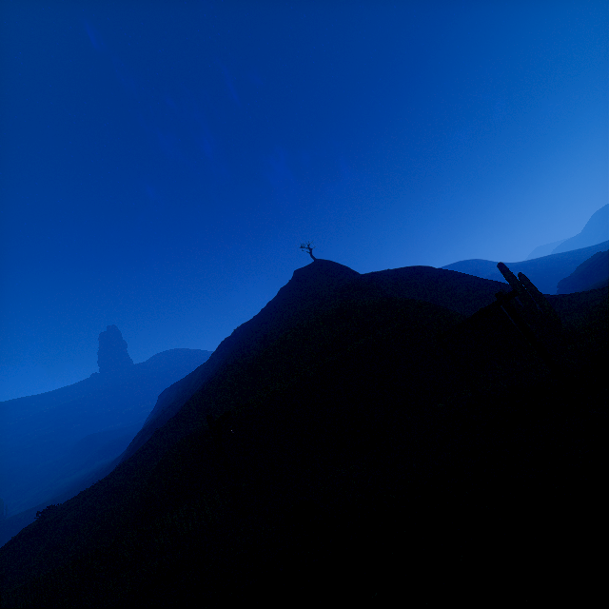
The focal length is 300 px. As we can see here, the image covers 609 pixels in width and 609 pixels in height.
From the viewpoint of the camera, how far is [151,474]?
1612 centimetres

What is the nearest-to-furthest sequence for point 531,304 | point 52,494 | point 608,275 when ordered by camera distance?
point 531,304 < point 608,275 < point 52,494

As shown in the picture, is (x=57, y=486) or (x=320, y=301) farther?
(x=57, y=486)

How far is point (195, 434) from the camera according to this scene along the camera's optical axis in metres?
15.6

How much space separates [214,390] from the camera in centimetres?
2358

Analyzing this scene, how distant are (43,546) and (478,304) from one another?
36.4 metres

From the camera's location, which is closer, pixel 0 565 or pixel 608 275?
pixel 0 565

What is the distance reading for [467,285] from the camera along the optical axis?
106 feet

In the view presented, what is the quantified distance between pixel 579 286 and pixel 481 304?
2337 inches

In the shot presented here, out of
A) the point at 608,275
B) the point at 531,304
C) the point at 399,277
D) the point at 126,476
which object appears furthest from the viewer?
the point at 608,275

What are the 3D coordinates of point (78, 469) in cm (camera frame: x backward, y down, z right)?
(-7931, 4300, -5886)

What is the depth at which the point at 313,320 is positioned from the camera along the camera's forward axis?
62.9ft

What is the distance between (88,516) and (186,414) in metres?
8.60

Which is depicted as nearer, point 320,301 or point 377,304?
point 377,304

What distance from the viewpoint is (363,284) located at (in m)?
29.3

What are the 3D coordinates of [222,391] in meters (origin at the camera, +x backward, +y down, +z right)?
(-21.36, 6.11, -5.77)

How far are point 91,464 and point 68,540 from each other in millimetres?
78674

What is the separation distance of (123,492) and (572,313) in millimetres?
33484

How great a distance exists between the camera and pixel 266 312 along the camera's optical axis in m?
44.0

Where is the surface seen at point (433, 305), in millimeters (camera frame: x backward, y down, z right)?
(-16016, 75, 6782)

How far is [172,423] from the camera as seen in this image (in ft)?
85.7

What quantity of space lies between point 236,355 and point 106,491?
57.0 ft

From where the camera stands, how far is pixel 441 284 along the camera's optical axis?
108 feet
